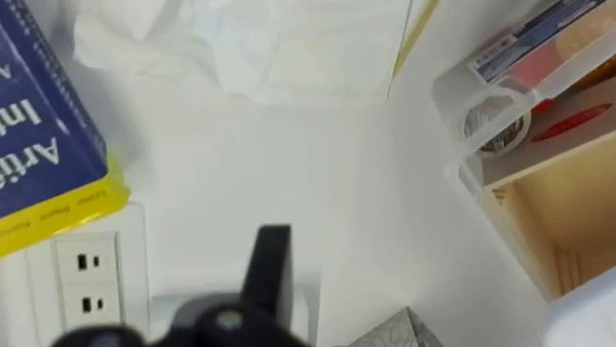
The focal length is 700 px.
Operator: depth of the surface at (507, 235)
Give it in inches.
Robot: I'd say 19.3 in.
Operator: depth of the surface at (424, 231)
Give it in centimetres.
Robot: About 54.2 cm.
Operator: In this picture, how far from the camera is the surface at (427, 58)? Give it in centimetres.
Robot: The surface at (427, 58) sits about 46.9 cm away.
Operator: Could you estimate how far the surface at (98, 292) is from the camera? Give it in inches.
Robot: It's about 20.0 in away.
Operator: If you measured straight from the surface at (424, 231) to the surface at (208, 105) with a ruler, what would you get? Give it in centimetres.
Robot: Around 19.8 cm.
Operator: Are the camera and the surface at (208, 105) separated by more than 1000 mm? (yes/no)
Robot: No
